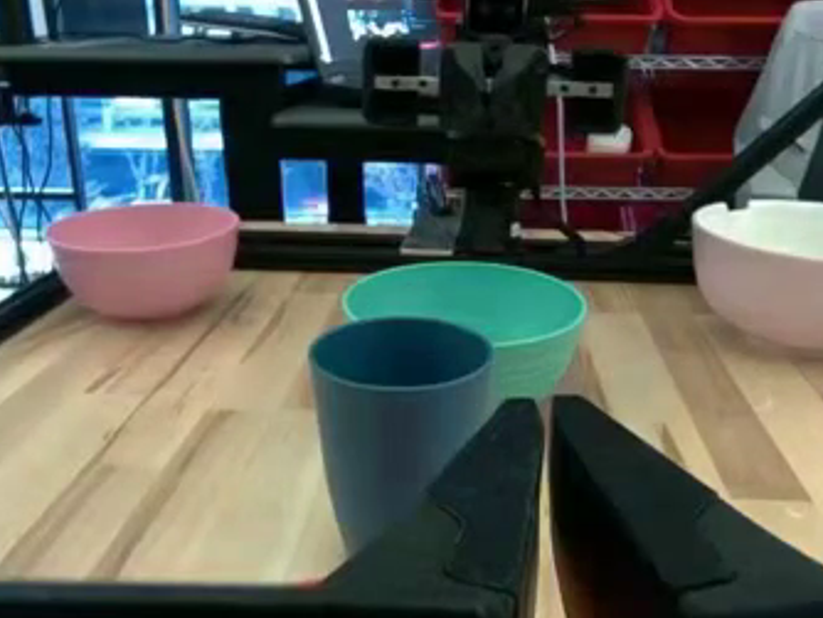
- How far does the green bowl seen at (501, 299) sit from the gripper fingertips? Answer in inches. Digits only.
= 15.0
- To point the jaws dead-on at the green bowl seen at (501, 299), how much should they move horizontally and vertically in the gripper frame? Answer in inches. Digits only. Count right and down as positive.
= (0.5, 4.3)
